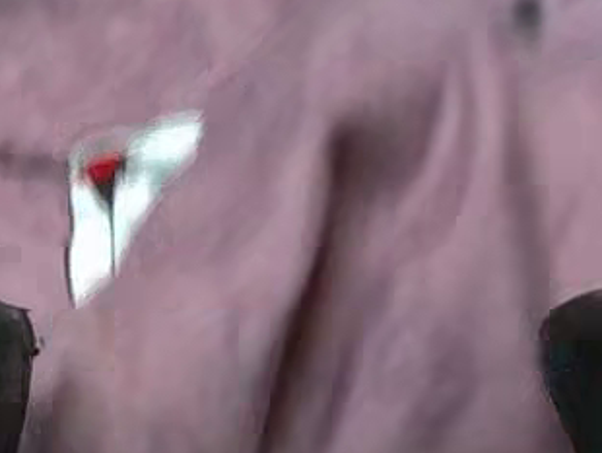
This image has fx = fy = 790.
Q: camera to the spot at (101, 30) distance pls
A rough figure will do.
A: It's roughly 10 inches from the lens.
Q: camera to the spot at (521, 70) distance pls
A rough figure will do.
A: It's roughly 5 inches from the lens.
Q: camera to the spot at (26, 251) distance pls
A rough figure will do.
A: It's roughly 8 inches from the lens.
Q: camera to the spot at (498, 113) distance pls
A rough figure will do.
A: It's roughly 5 inches from the lens.
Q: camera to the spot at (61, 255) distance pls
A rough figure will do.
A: It's roughly 8 inches from the lens.
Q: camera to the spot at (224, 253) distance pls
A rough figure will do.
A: It's roughly 4 inches from the lens.
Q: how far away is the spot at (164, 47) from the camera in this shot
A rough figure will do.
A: It's about 10 inches away.
